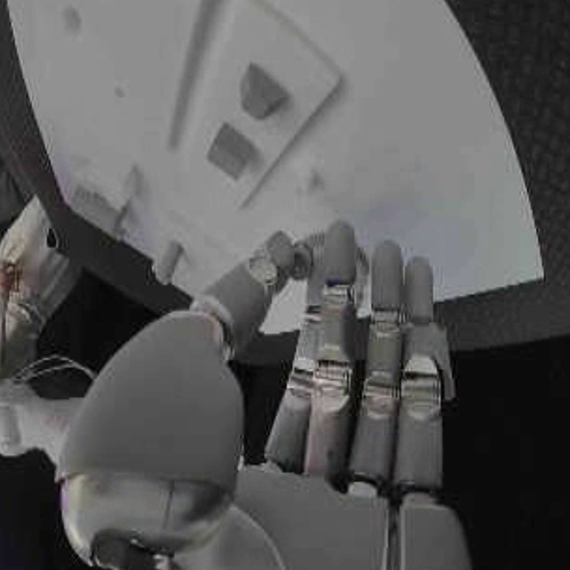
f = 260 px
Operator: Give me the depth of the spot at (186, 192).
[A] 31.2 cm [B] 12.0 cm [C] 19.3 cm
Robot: C
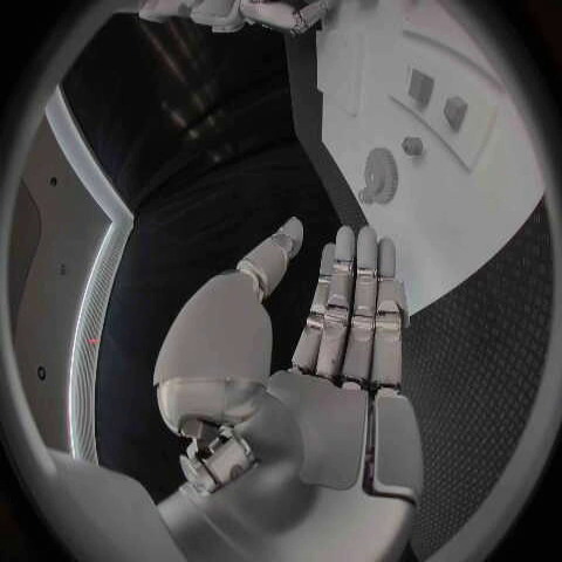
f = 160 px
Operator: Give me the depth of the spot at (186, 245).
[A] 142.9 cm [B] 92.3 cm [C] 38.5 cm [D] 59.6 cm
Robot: B
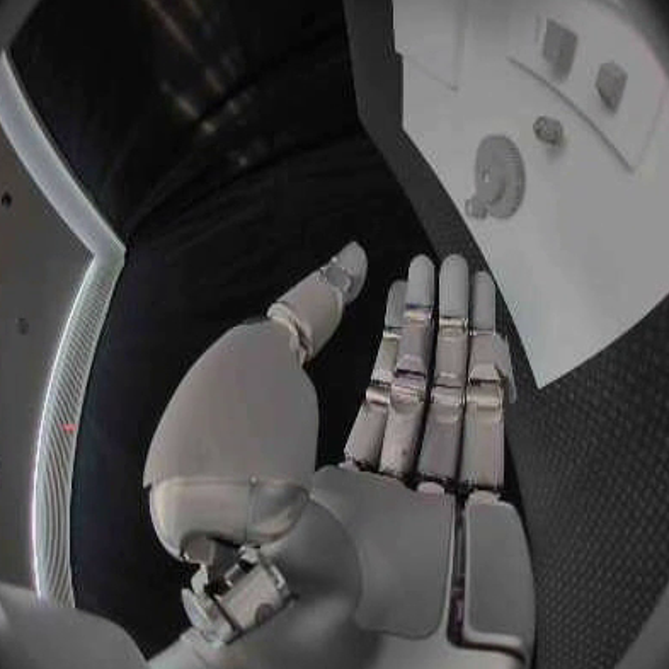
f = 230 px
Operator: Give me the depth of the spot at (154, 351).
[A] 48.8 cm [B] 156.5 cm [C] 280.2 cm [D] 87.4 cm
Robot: D
